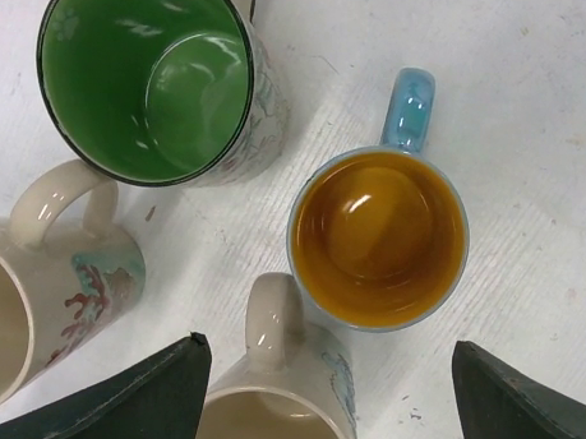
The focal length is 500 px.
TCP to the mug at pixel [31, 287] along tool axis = 62 millimeters
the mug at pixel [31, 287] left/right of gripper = left
